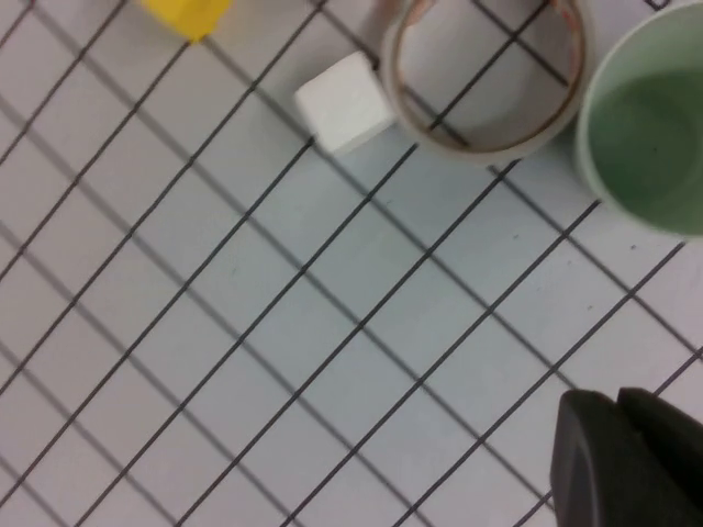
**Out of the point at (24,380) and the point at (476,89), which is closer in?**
the point at (476,89)

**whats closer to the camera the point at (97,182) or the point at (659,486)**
the point at (659,486)

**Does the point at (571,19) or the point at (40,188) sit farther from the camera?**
the point at (40,188)

